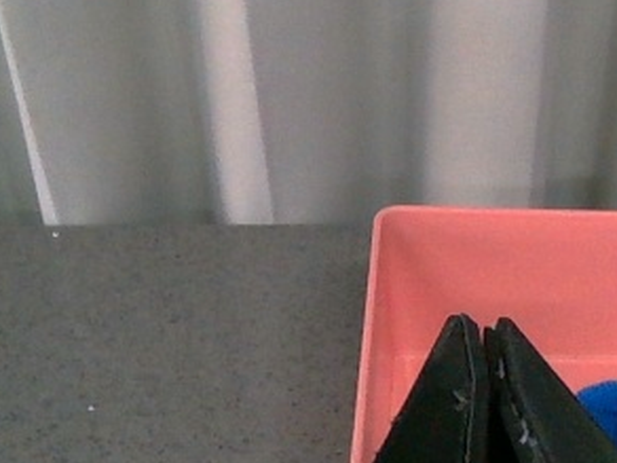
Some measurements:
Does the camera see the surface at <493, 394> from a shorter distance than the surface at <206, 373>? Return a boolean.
True
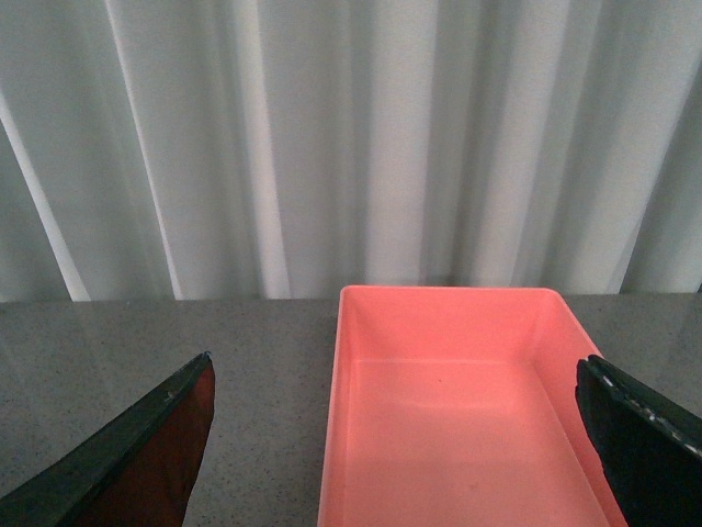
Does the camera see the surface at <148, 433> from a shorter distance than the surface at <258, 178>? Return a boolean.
True
